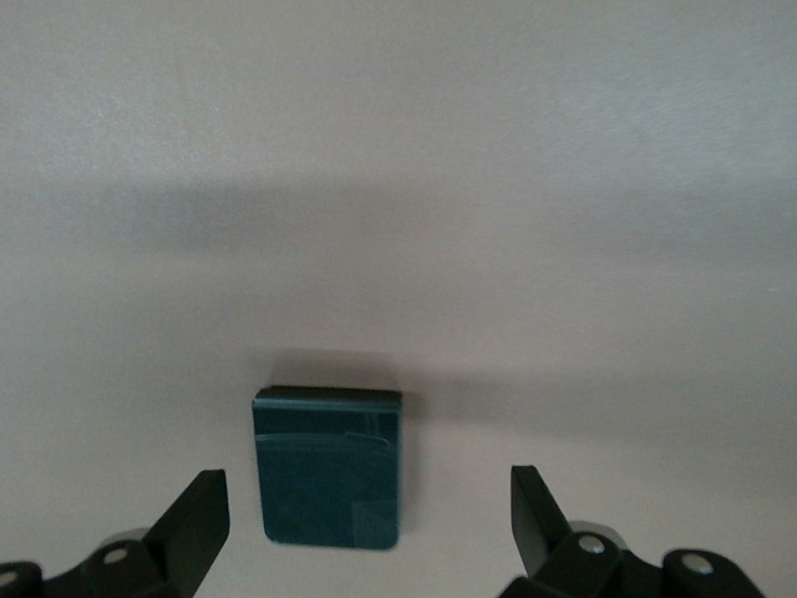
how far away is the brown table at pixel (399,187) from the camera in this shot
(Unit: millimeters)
212 millimeters
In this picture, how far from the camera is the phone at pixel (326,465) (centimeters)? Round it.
23 centimeters
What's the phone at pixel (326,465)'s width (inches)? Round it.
3 inches
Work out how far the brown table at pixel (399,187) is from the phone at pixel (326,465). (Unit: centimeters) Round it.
13 centimeters
